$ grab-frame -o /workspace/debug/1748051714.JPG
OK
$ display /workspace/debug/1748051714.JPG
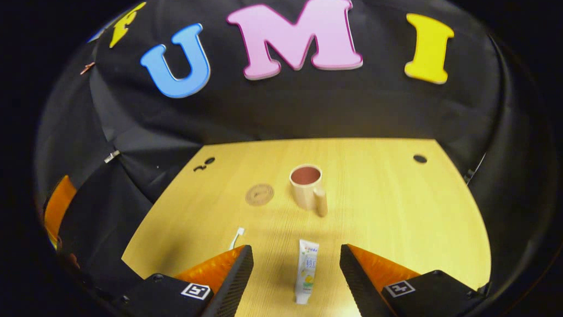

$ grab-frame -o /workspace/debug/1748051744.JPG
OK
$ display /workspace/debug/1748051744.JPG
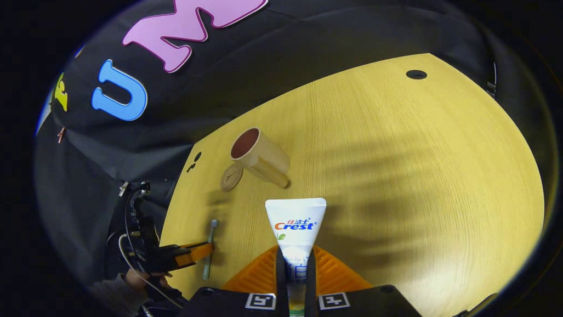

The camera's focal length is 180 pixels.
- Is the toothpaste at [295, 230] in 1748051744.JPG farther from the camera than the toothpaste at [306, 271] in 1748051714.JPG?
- no
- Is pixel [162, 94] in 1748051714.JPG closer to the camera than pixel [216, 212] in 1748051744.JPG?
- no
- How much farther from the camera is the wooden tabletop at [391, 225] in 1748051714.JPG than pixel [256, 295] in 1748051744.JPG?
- 26.0 centimetres
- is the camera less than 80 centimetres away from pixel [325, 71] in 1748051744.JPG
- yes
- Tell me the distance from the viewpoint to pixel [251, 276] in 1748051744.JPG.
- 8.5 centimetres
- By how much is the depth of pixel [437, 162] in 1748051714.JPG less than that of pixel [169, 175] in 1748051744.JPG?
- 50.0 centimetres
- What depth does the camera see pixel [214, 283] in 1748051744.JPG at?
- 28.3 centimetres
